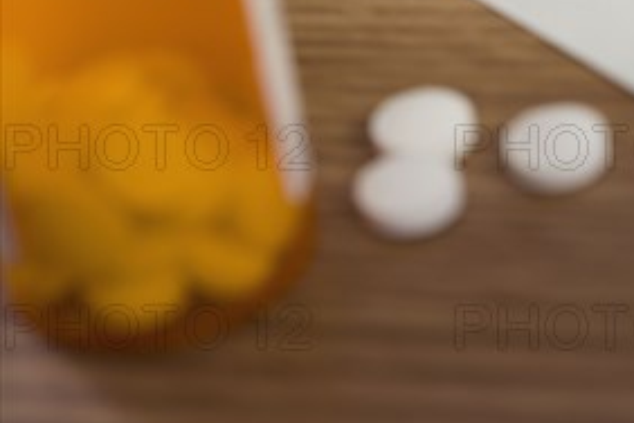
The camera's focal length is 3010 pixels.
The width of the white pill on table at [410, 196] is 0.4 inches.
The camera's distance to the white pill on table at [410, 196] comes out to 11.8 inches.
